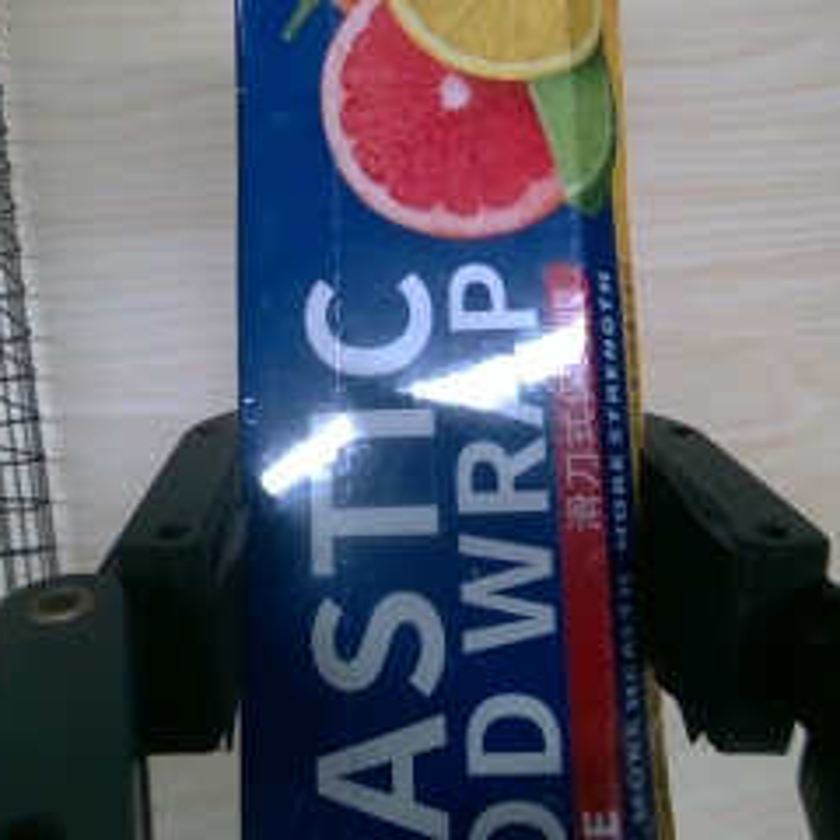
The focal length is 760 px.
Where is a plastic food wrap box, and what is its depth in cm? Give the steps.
Pixel: (432, 435)
Edge pixels: (241, 421), (643, 419)
Apparent size = √((643 − 241)² + (421 − 419)²) = 402 px
True size ≈ 4.3 cm
Depth = focal length × true size / apparent size = 760 × 4.3 / 402 = 8.1 cm
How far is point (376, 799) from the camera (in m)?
0.074
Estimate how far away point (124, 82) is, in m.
0.244
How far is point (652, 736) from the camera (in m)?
0.076
